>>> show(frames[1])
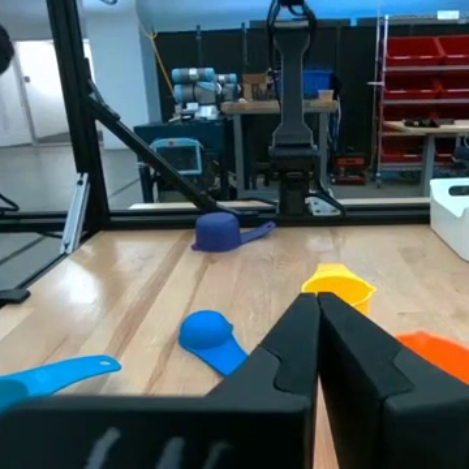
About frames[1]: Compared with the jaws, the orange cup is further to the right in the image.
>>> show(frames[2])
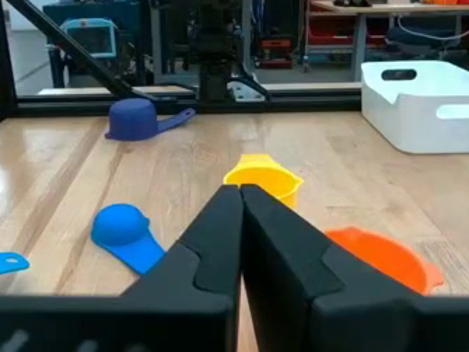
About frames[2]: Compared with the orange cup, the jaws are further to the left in the image.
